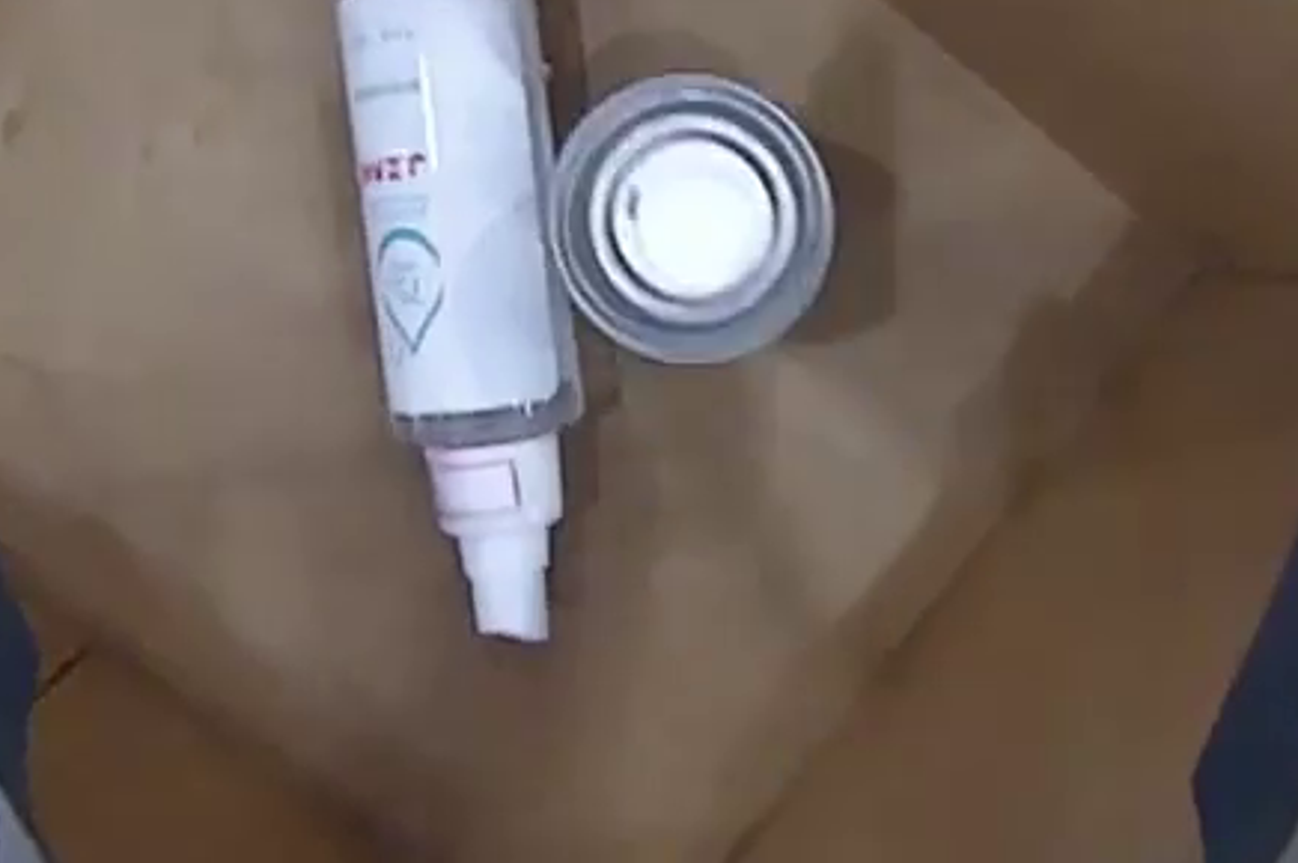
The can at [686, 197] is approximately 4.2 centimeters in width.
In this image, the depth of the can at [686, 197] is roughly 21.1 centimeters.
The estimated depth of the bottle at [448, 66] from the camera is 27.5 centimeters.
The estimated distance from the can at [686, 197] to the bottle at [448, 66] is 8.4 centimeters.
